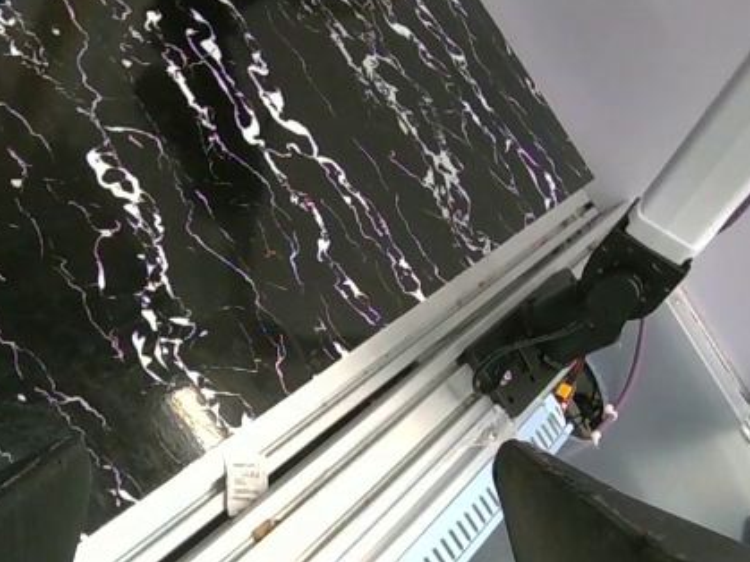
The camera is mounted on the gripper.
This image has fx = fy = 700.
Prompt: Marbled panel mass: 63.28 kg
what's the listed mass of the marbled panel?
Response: 63.28 kg

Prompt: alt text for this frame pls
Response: Wrist-cam view of a marbled surface beside metal rails

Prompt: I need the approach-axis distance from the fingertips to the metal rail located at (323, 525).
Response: roughly 13 cm

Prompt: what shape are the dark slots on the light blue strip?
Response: short, narrow bars

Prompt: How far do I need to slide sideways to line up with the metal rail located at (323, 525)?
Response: 1 cm to the right

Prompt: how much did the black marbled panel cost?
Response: Can't tell what the marbled panel cost from a photo.

